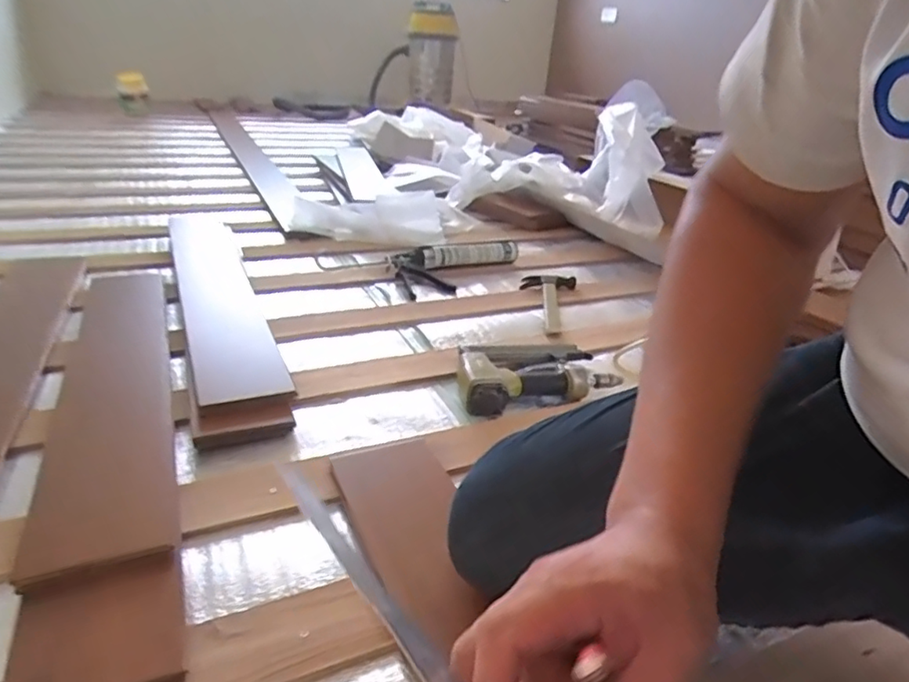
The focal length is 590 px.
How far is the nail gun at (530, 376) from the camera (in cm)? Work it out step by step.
Opposite edges: (458, 381), (622, 378)
Real span ≈ 26.2 cm
Span in pixels = √((622 - 458)² + (381 - 378)²) = 164 px
Depth = focal length · real span / span in pixels = 590 · 26.2 / 164 = 94.3 cm
